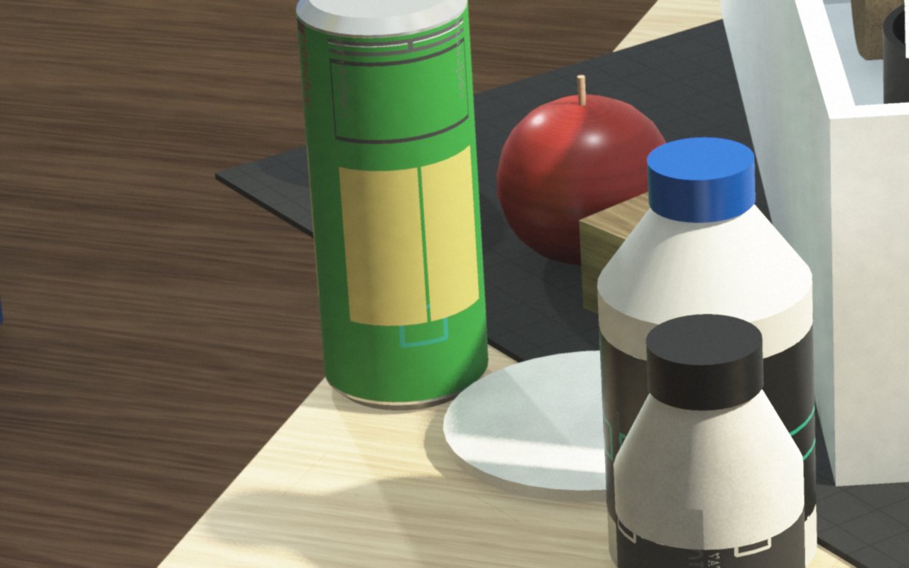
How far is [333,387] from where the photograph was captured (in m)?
1.23

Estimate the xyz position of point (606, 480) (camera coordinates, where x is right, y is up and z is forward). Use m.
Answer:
(0.044, -0.057, 1.115)

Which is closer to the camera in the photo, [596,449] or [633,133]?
[596,449]

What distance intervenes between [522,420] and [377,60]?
12.3 cm

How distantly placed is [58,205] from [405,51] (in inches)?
79.34

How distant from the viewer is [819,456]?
1.17 m

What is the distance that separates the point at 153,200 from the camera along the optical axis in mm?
3156

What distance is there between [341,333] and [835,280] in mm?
173

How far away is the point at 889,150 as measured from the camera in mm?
1109

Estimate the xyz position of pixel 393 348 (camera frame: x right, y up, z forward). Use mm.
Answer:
(-19, -20, 1208)

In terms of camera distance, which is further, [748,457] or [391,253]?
[391,253]

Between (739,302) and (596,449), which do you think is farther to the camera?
(596,449)

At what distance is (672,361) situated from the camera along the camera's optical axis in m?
0.98

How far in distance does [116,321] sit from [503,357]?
1.72 m

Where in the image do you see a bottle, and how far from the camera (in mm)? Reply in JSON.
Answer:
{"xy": [708, 457], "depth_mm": 980}

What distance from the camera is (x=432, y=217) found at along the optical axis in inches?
46.94

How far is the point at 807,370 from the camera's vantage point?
108.8 cm

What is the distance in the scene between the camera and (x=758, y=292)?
42.02 inches
